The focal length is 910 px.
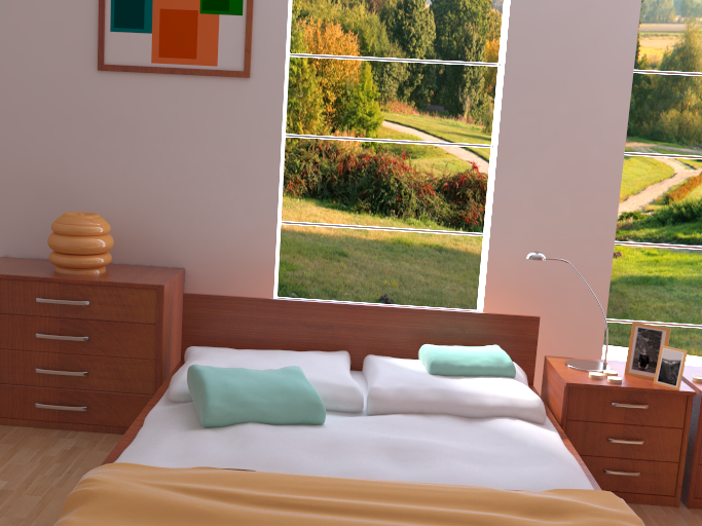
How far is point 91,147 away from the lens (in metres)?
3.82

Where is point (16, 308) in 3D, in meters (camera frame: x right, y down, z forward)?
(-1.32, 0.18, 3.52)

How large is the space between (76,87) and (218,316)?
3.77ft

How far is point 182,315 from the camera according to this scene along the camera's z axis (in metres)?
3.67

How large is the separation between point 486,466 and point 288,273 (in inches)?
133

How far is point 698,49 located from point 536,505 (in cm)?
405

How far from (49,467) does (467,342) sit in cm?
166

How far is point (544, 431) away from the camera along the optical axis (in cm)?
303

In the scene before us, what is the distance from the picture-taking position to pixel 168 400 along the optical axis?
310cm

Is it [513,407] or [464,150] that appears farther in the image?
[464,150]

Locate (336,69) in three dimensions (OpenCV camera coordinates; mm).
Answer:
(-94, -1227, 5789)

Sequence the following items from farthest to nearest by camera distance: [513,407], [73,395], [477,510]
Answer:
[73,395] > [513,407] > [477,510]

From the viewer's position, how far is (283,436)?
109 inches

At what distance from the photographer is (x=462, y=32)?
5.77 metres

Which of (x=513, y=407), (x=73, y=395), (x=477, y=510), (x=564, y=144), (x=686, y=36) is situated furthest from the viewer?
(x=686, y=36)

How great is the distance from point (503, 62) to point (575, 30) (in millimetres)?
302

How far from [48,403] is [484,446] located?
1762mm

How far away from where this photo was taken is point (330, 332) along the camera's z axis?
3674 mm

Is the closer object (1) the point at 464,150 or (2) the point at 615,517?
(2) the point at 615,517

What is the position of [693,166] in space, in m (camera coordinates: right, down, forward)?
(2.05, -0.58, 5.65)

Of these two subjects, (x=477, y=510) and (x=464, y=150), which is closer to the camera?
(x=477, y=510)

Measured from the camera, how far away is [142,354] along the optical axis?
3538 millimetres

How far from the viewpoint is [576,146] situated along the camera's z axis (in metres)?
3.80
